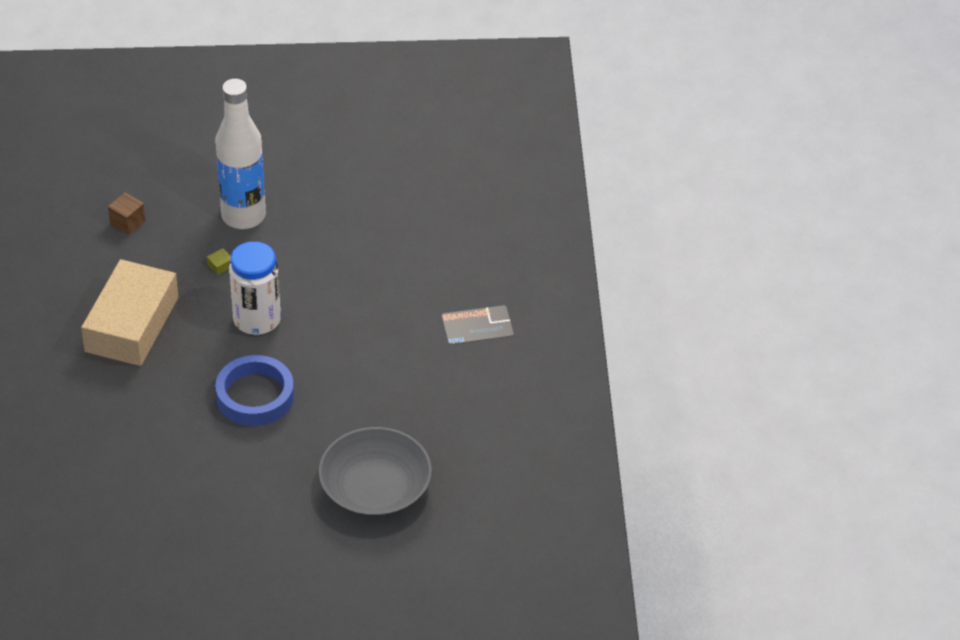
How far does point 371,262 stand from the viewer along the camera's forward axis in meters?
3.547

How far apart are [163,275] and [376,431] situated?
37.5 cm

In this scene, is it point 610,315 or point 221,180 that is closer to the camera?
point 221,180

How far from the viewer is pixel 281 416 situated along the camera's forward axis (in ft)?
11.027

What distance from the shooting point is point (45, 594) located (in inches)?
124.79

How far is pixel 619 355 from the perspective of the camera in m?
4.551

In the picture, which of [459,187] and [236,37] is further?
[236,37]

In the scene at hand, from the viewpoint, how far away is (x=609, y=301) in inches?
182.53

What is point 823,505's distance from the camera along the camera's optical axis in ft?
14.228

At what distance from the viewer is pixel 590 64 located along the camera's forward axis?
5.051 meters

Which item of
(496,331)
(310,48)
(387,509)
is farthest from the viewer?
(310,48)

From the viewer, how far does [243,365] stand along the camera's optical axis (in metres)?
3.393

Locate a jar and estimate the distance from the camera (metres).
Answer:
[255,288], 3.385 metres

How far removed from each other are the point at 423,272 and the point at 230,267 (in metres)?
0.280

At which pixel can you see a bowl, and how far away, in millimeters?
(375,470), 3301 millimeters

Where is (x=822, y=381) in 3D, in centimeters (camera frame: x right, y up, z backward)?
(58.1, -10.4, -451.8)

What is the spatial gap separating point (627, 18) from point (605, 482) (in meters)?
2.007

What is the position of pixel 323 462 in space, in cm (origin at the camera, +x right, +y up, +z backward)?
(-19.2, -17.5, -327.5)

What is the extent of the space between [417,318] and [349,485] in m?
0.295
